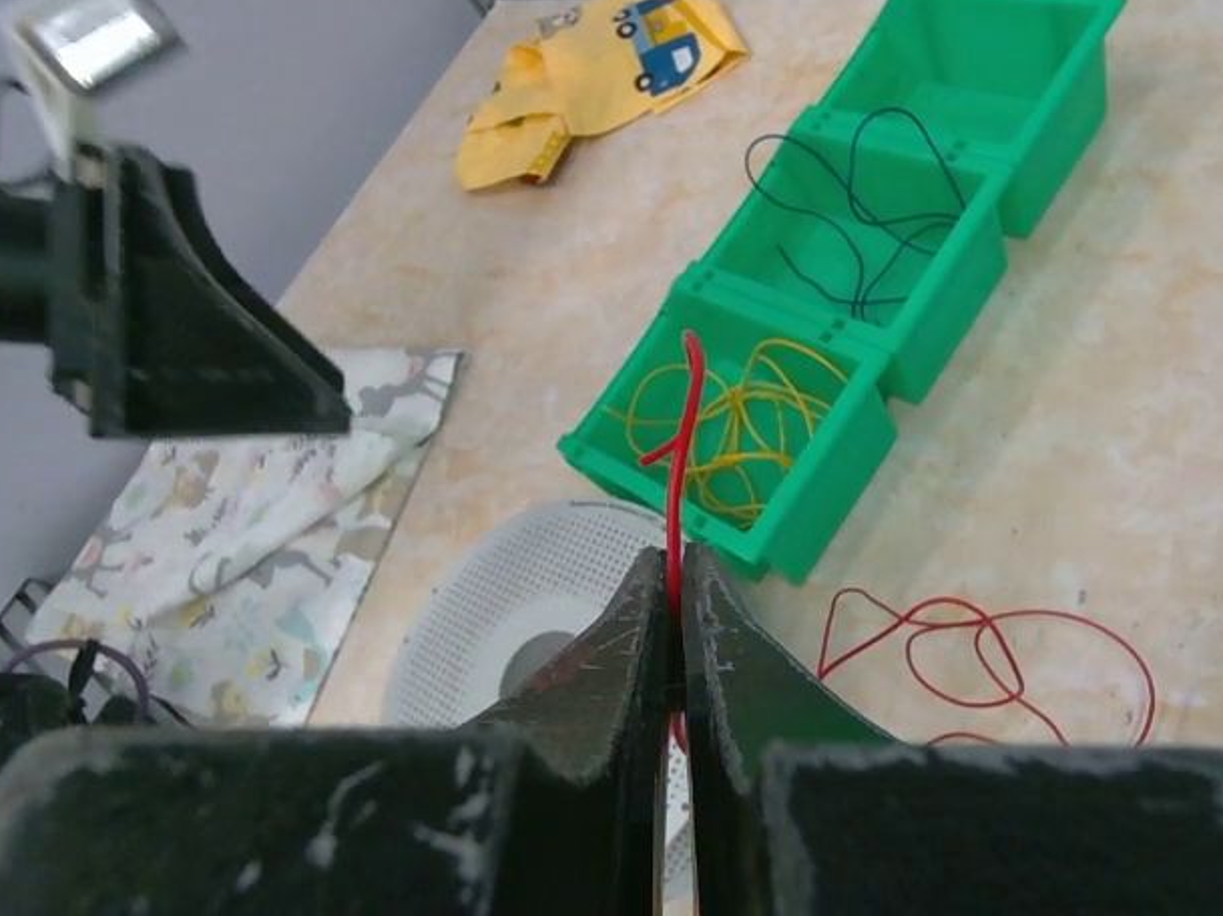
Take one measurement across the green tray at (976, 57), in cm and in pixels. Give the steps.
Physical size ≈ 15.8 cm
Edges: (886, 6), (1096, 133)
Size in the image = √((1096 − 886)² + (133 − 6)²) = 245 px
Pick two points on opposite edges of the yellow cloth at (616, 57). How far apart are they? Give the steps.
Physical size ≈ 24.6 cm
Edges: (461, 147), (713, 2)
Size in the image = √((713 − 461)² + (147 − 2)²) = 291 px
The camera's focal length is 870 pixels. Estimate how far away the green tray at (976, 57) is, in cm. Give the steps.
Depth = focal length × physical size / size in the image = 870 × 15.8 / 245 = 56.1 cm
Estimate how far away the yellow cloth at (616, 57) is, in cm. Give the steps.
Depth = focal length × physical size / size in the image = 870 × 24.6 / 291 = 73.5 cm
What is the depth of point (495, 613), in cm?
45.2
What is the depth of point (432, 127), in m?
0.834
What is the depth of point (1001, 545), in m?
0.430
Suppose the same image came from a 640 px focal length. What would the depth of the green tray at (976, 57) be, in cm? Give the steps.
Depth = focal length × physical size / size in the image = 640 × 15.8 / 245 = 41.3 cm
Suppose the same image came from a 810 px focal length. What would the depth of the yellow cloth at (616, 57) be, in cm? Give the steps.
Depth = focal length × physical size / size in the image = 810 × 24.6 / 291 = 68.5 cm
